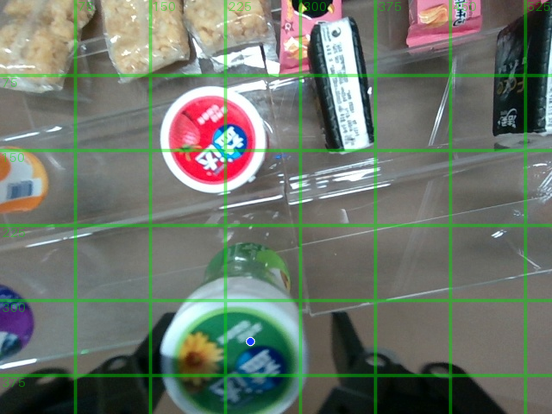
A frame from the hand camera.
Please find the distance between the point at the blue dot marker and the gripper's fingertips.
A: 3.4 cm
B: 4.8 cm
A
